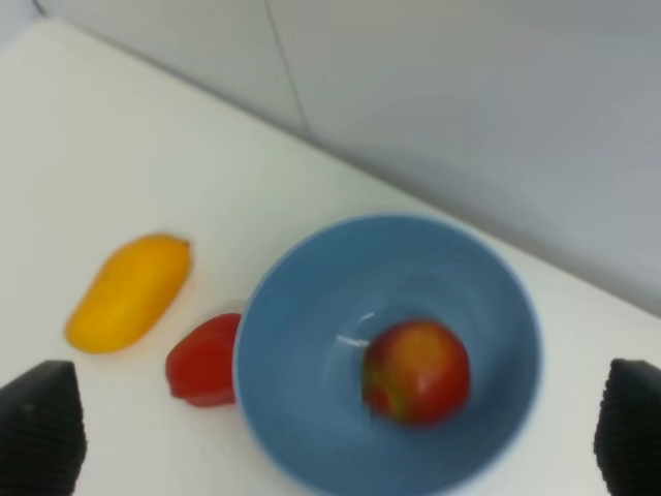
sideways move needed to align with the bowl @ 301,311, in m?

left: 0.017 m

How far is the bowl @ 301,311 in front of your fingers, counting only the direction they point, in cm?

about 31.9 cm

